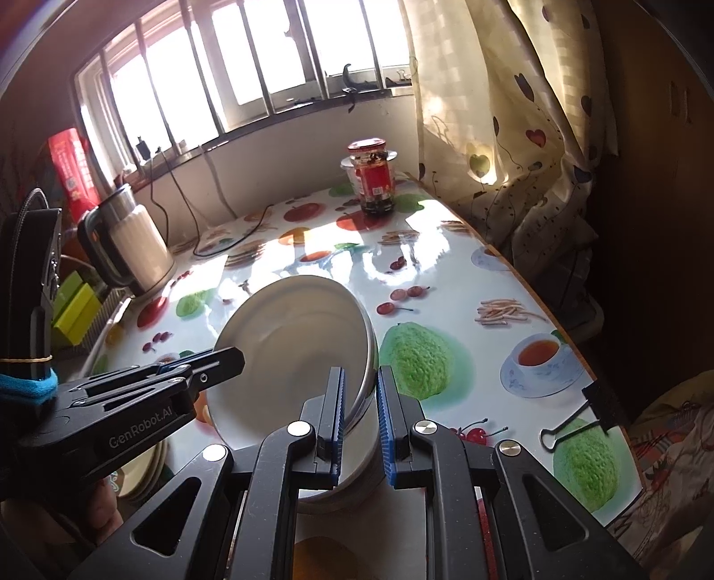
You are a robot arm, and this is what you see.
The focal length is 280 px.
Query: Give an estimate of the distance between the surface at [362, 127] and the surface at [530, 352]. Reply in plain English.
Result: 616 millimetres
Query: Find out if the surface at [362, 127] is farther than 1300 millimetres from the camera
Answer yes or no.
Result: No
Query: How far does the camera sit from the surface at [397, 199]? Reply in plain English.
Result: Looks like 518 millimetres.
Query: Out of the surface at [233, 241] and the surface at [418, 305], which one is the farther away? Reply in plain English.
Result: The surface at [233, 241], by depth.
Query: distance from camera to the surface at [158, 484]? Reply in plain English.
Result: I'd estimate 189 millimetres.
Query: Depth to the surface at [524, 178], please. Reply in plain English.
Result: Maybe 456 millimetres.
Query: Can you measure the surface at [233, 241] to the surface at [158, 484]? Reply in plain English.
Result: Straight line: 484 millimetres.
